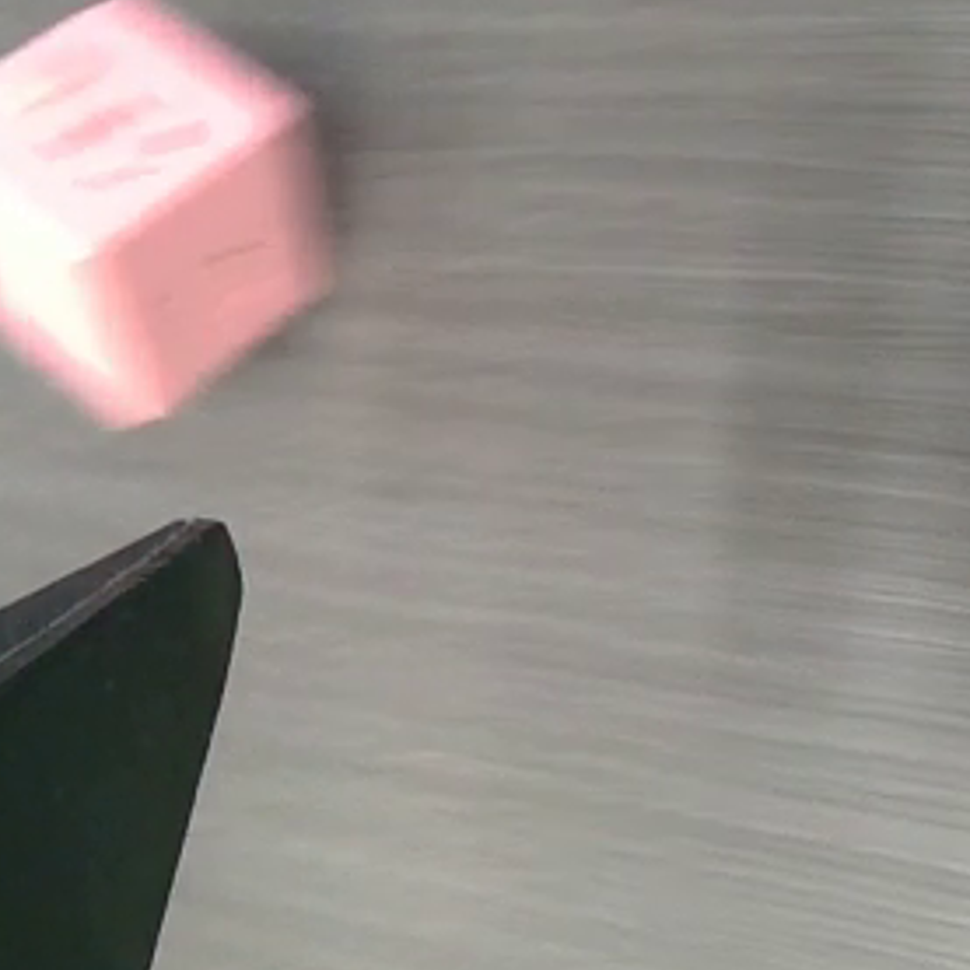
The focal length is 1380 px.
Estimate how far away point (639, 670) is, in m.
0.308
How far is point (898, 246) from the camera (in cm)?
29.1
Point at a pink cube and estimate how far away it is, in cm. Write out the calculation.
Location: (113, 208)
Opposite edges: (35, 36), (232, 363)
Size in the image = √((232 − 35)² + (363 − 36)²) = 382 px
Physical size ≈ 8.2 cm
Depth = focal length × physical size / size in the image = 1380 × 8.2 / 382 = 29.6 cm
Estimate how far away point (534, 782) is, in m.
0.315
